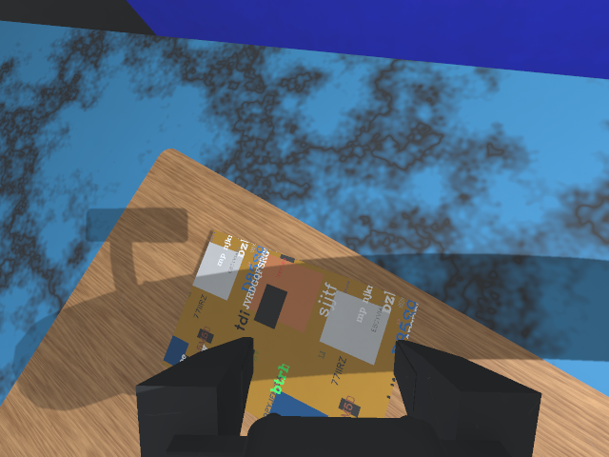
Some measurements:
Laterally, the book lies away from the gripper tips by 0.016 m left.
The forward distance from the fingertips along the approach axis to the book is 0.078 m.
You point straight at the spot at <593, 407> after moving 0.172 m right and 0.059 m down.
To be in line with the spot at <500, 317>, the fingertips should slide 0.130 m right.
The depth of the spot at <500, 317> is 0.197 m.
